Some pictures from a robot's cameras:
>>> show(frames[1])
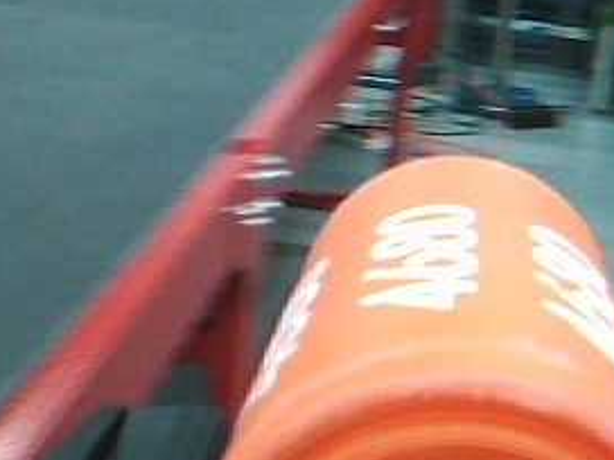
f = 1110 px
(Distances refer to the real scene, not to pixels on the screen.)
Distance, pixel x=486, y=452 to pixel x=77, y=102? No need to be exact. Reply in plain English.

I get 117 centimeters.

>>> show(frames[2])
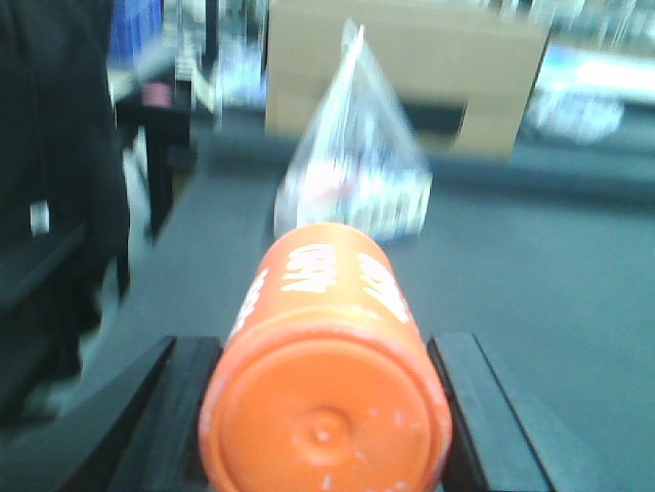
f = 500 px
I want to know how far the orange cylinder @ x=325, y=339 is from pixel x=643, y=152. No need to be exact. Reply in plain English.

About 124 centimeters.

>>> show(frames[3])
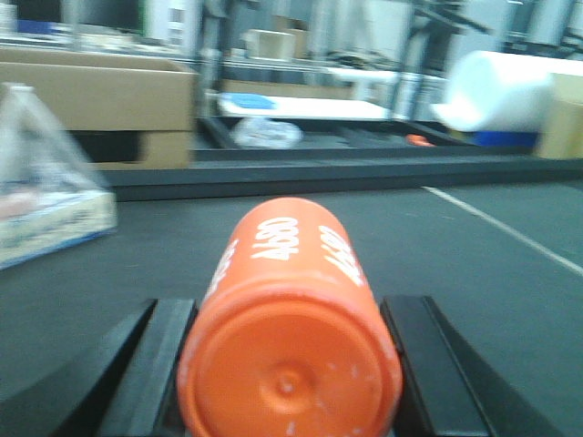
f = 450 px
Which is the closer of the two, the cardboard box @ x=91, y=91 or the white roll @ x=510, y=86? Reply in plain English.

The cardboard box.

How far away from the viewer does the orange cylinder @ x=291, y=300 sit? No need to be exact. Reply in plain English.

Somewhere near 9 centimeters.

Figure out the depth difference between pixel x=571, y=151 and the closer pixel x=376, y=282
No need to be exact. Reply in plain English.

Estimated 64 centimeters.

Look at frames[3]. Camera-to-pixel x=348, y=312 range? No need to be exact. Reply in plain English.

Depth: 9 centimeters.

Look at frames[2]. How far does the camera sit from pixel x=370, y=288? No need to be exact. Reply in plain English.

Maybe 10 centimeters.

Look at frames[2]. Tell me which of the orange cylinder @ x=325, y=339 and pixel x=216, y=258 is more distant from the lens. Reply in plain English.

It would be pixel x=216, y=258.

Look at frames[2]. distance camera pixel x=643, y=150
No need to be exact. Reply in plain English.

It's 109 centimeters away.

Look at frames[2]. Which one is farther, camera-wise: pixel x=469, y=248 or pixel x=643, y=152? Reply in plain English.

My answer is pixel x=643, y=152.

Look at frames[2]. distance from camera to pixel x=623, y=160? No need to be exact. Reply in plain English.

Maybe 108 centimeters.

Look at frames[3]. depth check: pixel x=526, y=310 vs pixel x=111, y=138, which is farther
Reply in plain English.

My answer is pixel x=111, y=138.

